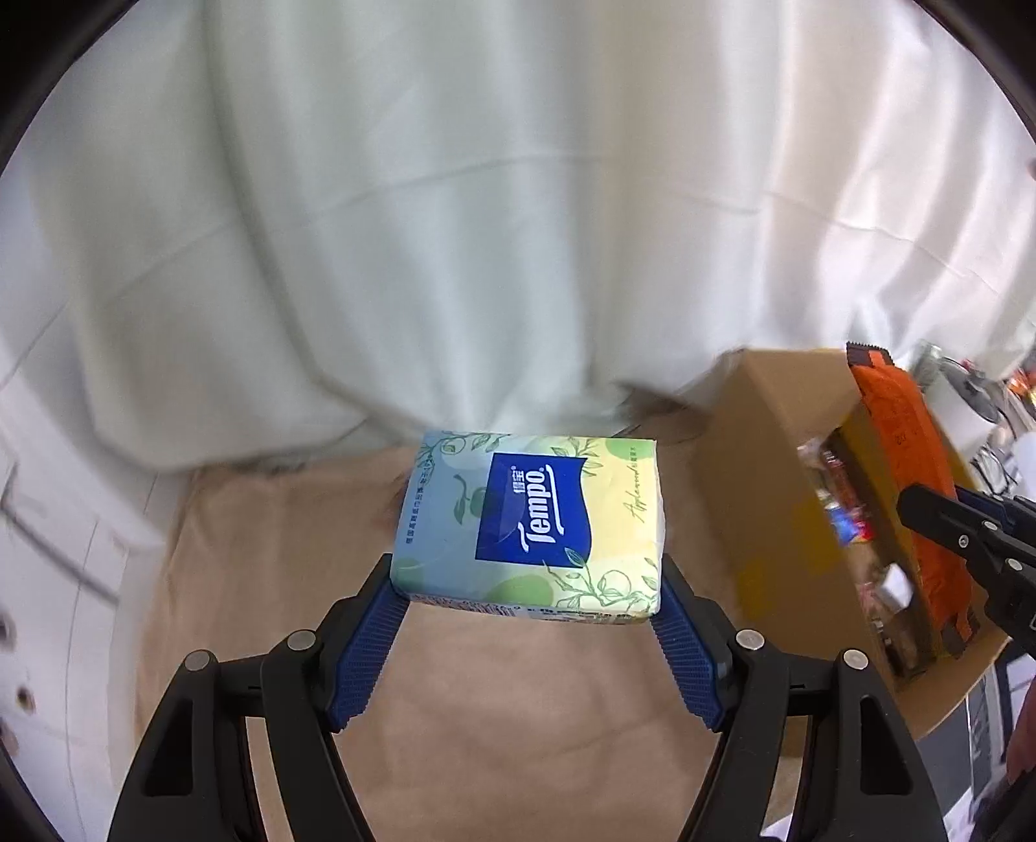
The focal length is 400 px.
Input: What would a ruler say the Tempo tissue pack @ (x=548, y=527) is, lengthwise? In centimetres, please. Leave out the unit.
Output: 7.1
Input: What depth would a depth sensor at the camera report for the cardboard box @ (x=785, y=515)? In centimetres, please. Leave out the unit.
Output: 24.7
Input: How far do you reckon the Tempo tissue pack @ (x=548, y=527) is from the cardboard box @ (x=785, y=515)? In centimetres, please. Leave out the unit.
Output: 24.0
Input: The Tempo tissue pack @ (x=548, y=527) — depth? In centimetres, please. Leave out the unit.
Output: 9.9
